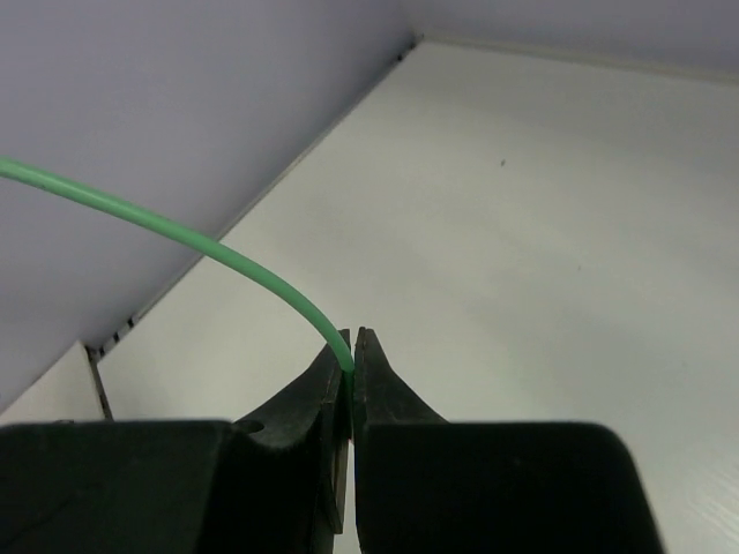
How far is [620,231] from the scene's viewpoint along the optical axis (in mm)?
388

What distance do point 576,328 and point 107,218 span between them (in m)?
0.61

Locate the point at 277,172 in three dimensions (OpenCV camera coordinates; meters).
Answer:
(-0.154, -0.177, 0.748)

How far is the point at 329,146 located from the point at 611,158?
38.2cm

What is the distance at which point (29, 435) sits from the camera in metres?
0.03

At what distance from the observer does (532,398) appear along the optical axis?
0.35m

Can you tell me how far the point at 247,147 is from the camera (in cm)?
70.3

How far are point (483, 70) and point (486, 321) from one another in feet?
1.22

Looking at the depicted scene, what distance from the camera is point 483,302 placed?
41.3 centimetres

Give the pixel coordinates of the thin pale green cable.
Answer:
[176, 230]

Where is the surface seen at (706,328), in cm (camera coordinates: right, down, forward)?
(23.6, 3.4, 31.9)

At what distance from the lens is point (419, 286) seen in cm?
45.5

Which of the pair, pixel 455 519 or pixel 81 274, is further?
pixel 81 274

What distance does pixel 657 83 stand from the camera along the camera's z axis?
0.46 m

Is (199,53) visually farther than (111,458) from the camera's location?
Yes

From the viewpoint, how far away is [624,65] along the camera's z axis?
49.0cm

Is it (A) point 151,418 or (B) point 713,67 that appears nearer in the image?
(B) point 713,67

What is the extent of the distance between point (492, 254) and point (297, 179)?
336mm
